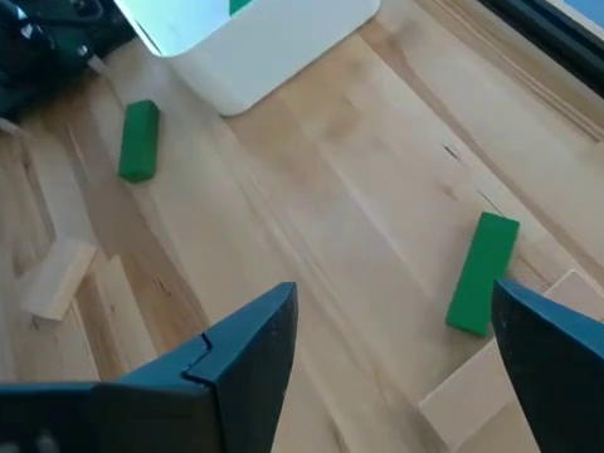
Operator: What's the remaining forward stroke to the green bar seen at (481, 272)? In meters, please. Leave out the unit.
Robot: 0.127
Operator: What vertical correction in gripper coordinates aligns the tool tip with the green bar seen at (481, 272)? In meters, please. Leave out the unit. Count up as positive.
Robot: -0.057
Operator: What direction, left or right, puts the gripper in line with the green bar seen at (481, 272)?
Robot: right
